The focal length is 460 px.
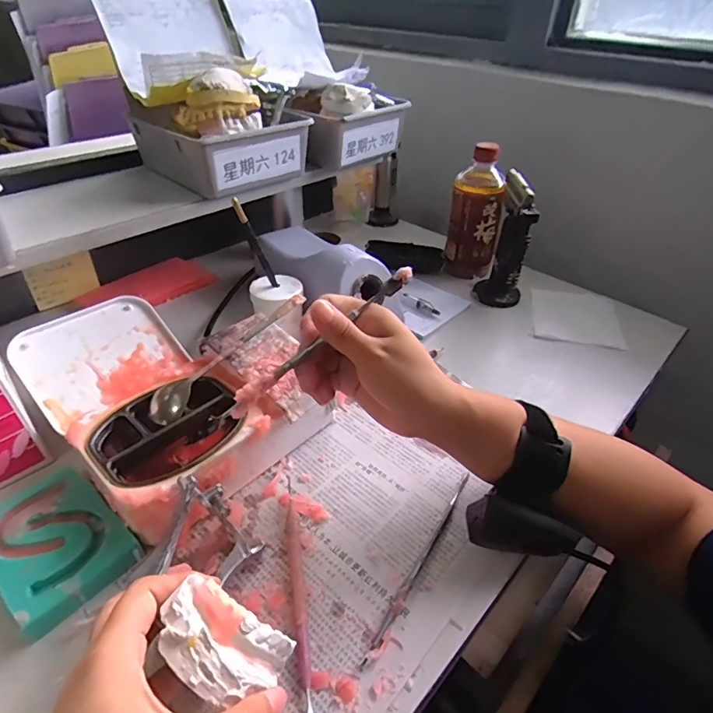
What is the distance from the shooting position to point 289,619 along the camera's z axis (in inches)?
11.71

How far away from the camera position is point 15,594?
0.949ft

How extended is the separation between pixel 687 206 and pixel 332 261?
2.019ft

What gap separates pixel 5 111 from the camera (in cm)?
78.2

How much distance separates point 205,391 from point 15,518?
0.157 meters

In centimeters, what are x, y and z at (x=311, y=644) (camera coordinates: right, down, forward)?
(-2.8, 18.0, 28.8)

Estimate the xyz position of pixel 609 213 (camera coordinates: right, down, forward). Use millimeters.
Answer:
(398, -225, 724)

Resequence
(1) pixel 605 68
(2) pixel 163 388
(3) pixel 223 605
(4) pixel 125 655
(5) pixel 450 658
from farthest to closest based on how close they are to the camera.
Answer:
(1) pixel 605 68 → (2) pixel 163 388 → (5) pixel 450 658 → (3) pixel 223 605 → (4) pixel 125 655

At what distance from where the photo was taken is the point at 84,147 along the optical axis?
703 mm

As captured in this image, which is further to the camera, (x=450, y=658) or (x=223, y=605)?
(x=450, y=658)

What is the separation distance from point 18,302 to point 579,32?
3.335ft

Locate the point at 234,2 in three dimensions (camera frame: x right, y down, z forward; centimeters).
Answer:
(-15.7, -45.5, 59.1)

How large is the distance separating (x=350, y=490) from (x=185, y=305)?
1.177 ft

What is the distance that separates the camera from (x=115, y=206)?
489 mm

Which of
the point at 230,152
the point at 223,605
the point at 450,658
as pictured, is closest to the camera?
the point at 223,605

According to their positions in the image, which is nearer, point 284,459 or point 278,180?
point 284,459

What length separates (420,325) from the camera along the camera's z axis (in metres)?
0.562

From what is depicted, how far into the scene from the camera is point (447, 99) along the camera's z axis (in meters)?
1.003

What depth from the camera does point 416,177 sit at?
1302mm

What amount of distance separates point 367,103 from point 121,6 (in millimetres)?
295

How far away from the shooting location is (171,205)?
1.619 ft

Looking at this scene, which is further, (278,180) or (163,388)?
(278,180)

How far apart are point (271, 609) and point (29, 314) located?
1.595ft
